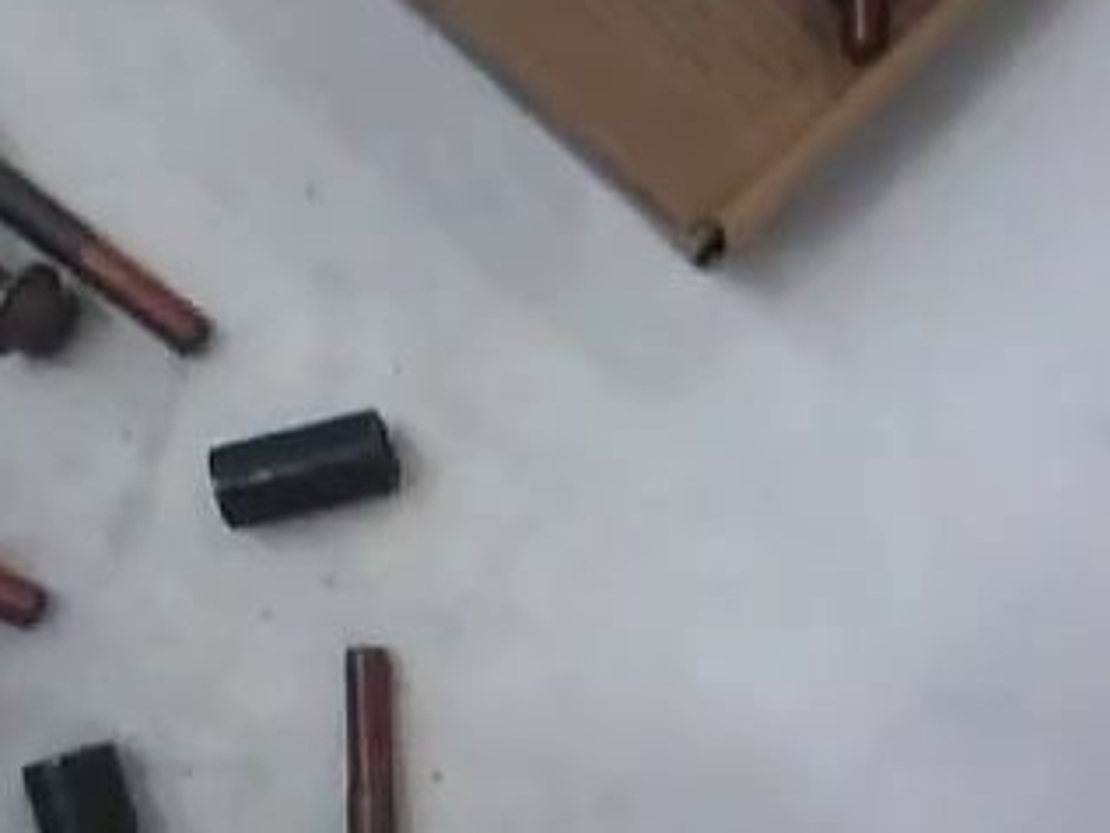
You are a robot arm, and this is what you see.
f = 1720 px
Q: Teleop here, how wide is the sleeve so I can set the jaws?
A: About 0.017 m, judging by the image.
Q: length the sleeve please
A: It's 0.036 m long.
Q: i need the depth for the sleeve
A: Around 0.332 m.
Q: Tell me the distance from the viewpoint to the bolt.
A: 0.336 m or so.
